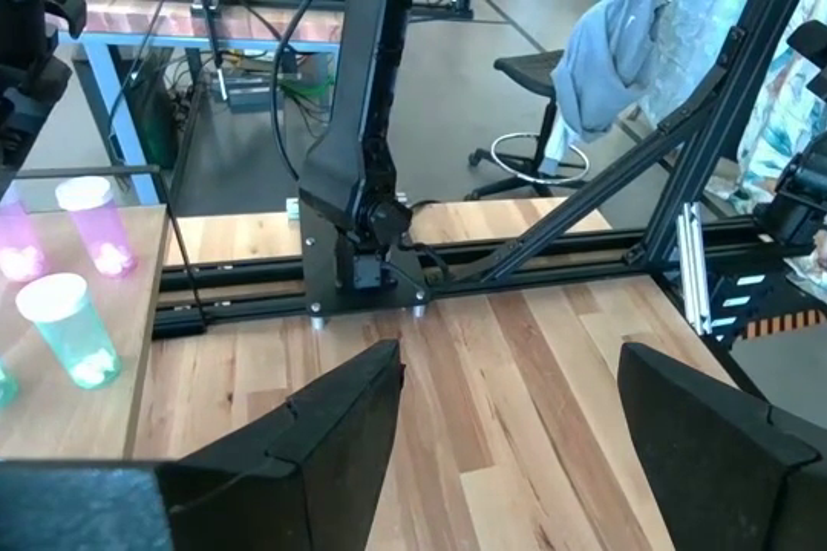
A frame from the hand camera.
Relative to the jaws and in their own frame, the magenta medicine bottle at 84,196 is 246 mm to the left, 1 mm up and 198 mm forward.
